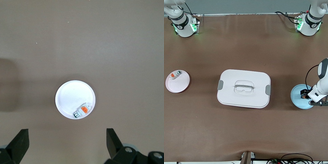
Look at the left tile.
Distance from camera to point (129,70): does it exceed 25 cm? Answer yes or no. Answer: yes
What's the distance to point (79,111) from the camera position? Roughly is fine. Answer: 61 cm
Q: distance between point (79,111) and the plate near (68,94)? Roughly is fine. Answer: 9 cm
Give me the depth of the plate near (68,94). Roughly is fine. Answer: 61 cm
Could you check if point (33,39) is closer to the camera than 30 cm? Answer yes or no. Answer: no
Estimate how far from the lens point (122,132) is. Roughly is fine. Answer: 65 cm
